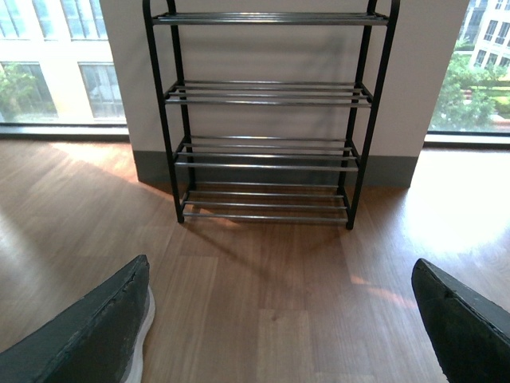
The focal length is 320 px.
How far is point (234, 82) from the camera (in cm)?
90.0
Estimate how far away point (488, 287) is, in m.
0.724
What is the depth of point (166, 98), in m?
0.754
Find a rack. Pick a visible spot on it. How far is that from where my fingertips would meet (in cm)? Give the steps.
Where the fingertips would meet: pixel (280, 266), depth ≈ 10.0 cm
Rack: pixel (308, 195), depth ≈ 105.5 cm
Forward = object depth - fingertip depth = 105.5 - 10.0 = 95.5 cm
Right of the fingertips ≈ 17.0 cm
Down from the fingertips ≈ -2.4 cm
Total distance = sqrt(forward^2 + right^2 + down^2) = sqrt(95.5^2 + 17.0^2 + (-2.4)^2) = 97.0 cm
